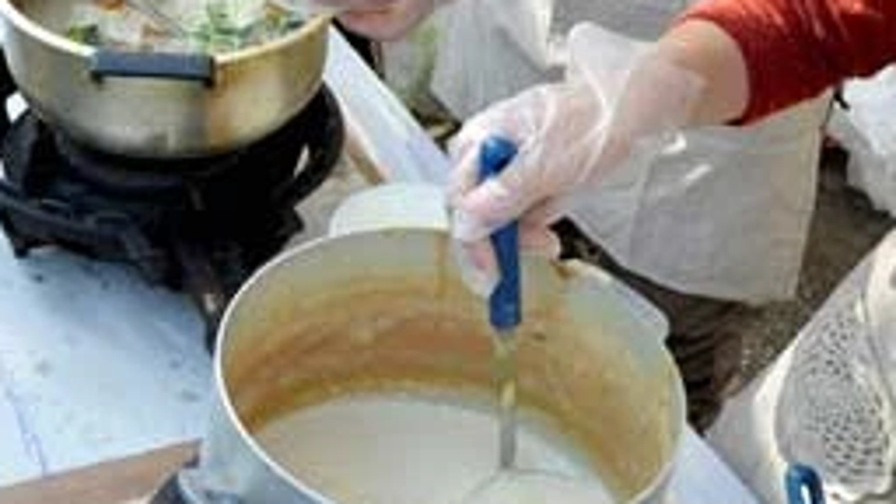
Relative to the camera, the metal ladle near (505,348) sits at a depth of 1.6 m.
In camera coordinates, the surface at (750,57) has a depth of 1.7 m.
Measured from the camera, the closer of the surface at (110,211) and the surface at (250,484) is the surface at (250,484).
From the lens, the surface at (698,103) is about 1.7 m away.
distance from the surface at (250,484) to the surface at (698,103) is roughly 0.5 m
